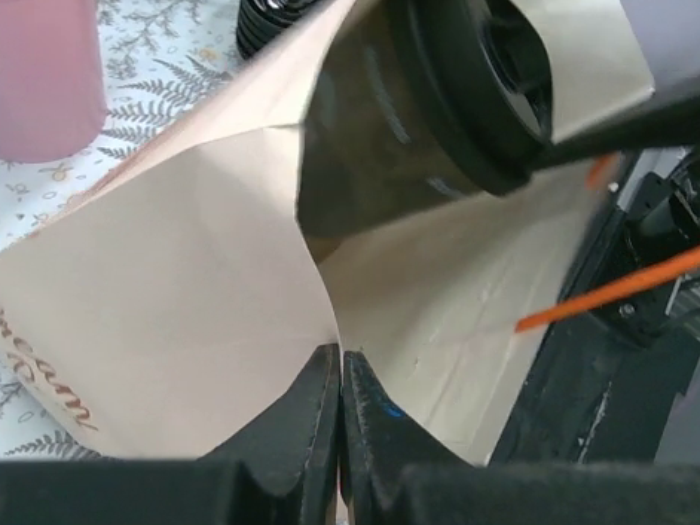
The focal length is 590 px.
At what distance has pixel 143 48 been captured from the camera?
49.3 centimetres

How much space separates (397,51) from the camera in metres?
0.187

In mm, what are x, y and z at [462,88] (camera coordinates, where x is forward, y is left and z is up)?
(185, -35, 54)

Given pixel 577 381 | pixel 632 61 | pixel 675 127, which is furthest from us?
pixel 577 381

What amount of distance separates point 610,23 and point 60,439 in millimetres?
353

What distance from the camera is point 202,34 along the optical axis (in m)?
0.520

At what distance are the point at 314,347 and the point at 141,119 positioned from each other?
1.208ft

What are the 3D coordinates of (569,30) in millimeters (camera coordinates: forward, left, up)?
(237, -88, 93)

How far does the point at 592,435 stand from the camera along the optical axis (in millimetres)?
441

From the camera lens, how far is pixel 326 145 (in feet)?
0.704

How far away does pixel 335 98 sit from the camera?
0.208 meters

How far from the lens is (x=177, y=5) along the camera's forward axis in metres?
0.529

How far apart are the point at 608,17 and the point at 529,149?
8.5 cm

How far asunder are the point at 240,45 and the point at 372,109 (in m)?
0.340

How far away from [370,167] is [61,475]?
183 mm

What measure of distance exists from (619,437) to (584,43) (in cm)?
32.8

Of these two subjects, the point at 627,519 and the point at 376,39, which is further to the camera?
the point at 376,39

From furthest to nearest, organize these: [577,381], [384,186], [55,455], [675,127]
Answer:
[577,381] → [55,455] → [384,186] → [675,127]

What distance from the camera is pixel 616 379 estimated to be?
473 millimetres

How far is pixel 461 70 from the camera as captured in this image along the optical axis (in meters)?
0.184

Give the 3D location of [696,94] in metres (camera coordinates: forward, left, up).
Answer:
(0.161, -0.095, 0.046)

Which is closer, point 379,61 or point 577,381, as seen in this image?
point 379,61

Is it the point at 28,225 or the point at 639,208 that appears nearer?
the point at 28,225
